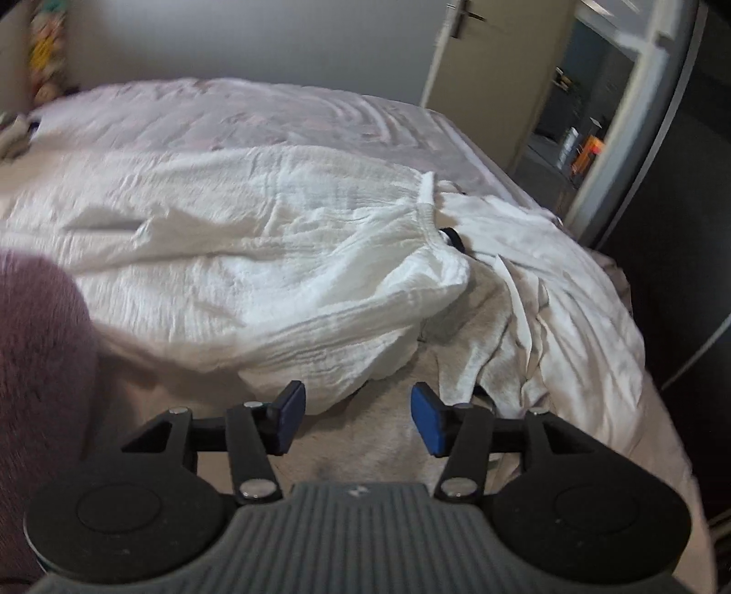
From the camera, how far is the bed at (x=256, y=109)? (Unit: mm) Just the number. 753
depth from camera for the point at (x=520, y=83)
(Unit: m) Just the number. 1.58
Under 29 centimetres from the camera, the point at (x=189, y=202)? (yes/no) No
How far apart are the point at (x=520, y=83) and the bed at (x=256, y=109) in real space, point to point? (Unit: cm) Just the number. 171
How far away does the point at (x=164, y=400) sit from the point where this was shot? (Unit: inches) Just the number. 9
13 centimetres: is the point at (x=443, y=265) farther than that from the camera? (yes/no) Yes
